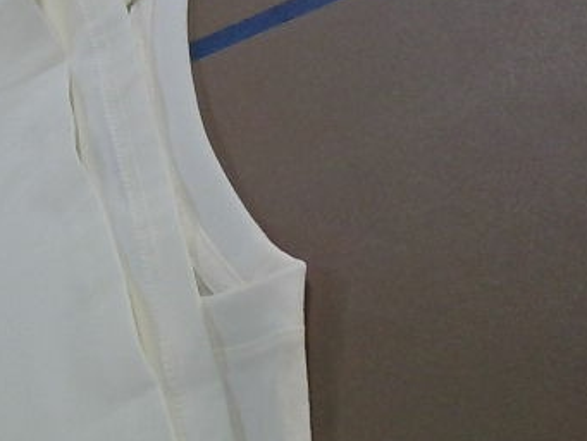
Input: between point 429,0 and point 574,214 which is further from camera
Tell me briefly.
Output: Point 429,0, I'd say.
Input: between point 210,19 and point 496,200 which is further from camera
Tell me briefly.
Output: Point 210,19, I'd say.
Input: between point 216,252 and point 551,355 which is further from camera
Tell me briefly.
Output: Point 216,252, I'd say.
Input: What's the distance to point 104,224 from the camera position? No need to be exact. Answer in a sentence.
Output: The camera is 317 millimetres from point 104,224.
